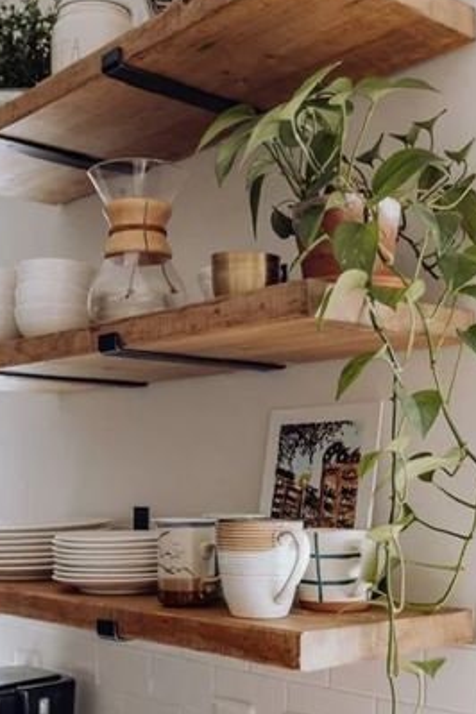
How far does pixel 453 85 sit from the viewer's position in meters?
1.22

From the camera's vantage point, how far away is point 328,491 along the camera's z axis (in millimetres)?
1253

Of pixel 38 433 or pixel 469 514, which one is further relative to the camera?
pixel 38 433

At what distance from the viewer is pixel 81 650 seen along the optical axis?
1.66 m

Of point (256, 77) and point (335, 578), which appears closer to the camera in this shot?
point (335, 578)

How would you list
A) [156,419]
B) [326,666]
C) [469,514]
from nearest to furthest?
1. [326,666]
2. [469,514]
3. [156,419]

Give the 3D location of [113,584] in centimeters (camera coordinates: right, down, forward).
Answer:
(-16, 28, 128)

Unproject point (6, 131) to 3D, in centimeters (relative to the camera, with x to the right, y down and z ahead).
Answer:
(-32, -31, 144)

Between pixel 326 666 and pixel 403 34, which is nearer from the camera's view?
pixel 326 666

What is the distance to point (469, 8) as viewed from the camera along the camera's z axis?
3.93 feet

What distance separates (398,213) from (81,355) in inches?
16.4

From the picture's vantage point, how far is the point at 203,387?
1510 mm

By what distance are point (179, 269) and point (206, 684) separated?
600 millimetres

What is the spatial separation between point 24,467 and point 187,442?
1.63ft

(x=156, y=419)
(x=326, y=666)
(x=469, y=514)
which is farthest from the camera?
(x=156, y=419)

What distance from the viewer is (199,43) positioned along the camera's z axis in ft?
3.82

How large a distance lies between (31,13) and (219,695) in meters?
1.04

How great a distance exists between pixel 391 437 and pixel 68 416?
73 cm

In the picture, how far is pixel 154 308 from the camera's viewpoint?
49.7 inches

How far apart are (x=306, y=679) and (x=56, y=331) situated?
540 mm

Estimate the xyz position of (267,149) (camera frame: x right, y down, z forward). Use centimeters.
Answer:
(3, -24, 123)

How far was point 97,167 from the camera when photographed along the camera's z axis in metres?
1.34

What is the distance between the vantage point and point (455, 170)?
1193 millimetres
